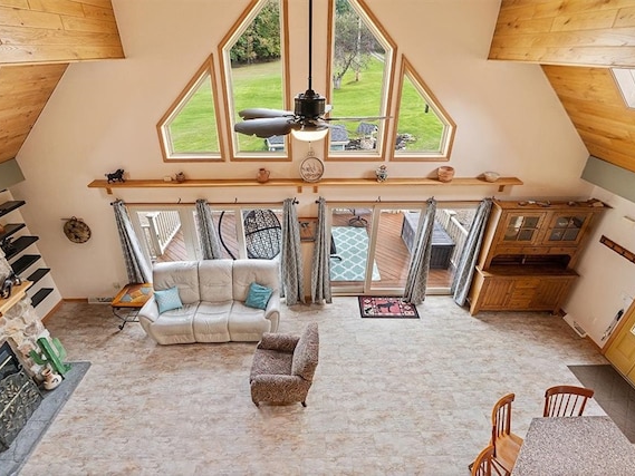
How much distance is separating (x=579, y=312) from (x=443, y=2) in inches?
192

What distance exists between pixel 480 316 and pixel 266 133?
489 cm

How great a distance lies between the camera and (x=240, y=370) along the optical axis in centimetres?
434

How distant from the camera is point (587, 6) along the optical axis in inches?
110

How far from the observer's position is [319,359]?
4.55 metres

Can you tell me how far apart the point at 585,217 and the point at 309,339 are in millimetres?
4283

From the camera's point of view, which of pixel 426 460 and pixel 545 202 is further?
pixel 545 202

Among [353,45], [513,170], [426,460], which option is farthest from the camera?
[513,170]

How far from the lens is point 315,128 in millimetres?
2108

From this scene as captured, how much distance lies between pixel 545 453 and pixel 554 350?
2853mm

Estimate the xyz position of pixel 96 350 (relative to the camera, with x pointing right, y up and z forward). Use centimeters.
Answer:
(-322, -164, 464)

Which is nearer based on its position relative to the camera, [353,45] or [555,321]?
[353,45]

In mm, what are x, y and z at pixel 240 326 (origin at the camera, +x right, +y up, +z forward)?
(-1097, -1248, 4566)

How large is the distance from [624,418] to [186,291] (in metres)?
5.88

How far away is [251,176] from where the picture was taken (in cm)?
477

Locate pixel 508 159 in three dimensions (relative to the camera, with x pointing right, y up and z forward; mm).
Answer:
(2740, 1125, 4748)

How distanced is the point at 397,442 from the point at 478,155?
3.88m

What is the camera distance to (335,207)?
5.03 m

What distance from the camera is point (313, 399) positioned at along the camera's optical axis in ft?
13.1

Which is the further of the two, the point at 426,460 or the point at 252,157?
the point at 252,157

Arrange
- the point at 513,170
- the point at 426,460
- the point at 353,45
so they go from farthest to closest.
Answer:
the point at 513,170 > the point at 353,45 > the point at 426,460

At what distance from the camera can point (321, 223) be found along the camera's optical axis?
196 inches

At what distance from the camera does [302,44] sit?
3920 millimetres
